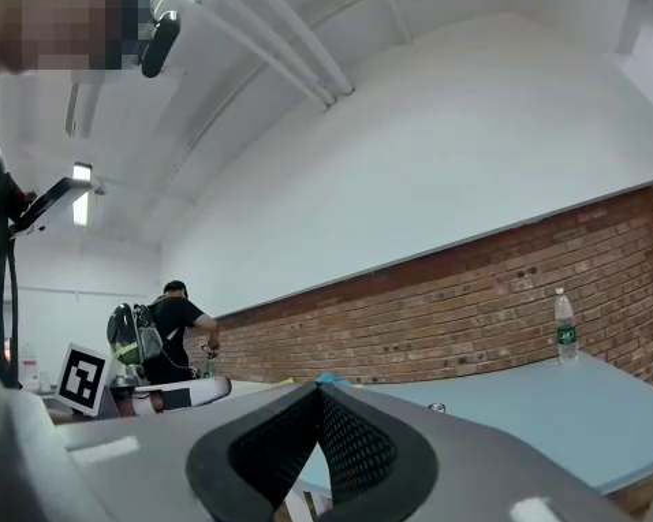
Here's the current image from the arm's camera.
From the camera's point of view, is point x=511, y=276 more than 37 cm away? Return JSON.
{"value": true}

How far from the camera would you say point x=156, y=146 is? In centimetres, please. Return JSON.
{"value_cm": 170.7}

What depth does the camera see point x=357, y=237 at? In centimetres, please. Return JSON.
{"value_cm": 113.1}

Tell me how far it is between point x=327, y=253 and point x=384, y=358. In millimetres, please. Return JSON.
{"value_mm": 689}

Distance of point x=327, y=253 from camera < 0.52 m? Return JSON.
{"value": false}

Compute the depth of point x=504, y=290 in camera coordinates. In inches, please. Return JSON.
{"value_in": 31.4}

